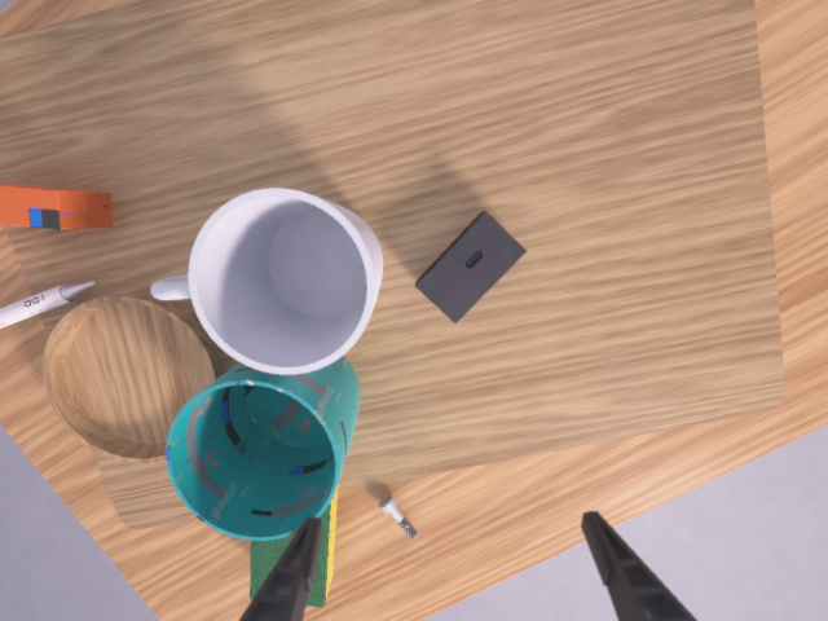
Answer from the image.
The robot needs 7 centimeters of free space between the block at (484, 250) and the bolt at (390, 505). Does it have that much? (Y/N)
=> Y
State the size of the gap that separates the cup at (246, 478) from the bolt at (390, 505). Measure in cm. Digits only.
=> 6
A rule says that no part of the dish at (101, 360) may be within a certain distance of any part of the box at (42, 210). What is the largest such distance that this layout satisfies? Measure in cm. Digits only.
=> 5
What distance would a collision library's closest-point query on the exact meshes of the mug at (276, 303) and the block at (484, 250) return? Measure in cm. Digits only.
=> 2
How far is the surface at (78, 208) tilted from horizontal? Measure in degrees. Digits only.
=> 90
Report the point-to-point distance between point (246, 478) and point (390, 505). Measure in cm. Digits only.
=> 11
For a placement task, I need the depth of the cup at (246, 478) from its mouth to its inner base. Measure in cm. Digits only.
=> 10
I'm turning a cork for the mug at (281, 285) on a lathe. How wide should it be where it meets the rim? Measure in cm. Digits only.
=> 9
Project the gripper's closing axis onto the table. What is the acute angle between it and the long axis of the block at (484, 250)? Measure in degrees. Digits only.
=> 46
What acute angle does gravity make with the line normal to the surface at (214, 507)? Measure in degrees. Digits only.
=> 90
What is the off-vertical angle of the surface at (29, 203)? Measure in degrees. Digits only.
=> 90
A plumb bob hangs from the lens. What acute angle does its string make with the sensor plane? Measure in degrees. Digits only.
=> 78
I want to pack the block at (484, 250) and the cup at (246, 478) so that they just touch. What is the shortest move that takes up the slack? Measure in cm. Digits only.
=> 8
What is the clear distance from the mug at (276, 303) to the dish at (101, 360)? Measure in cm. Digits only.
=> 3
